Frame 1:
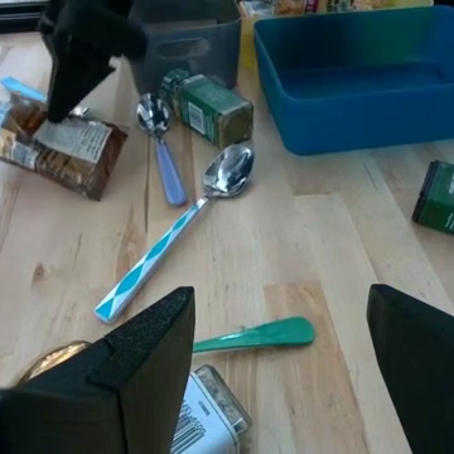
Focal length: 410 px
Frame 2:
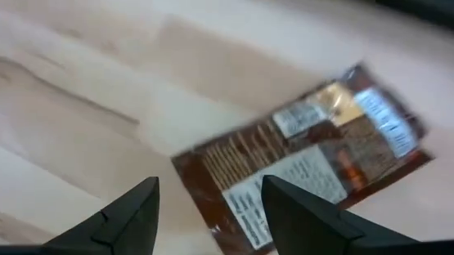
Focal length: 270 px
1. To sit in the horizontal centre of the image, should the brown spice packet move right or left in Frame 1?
right
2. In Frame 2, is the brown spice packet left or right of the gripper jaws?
right
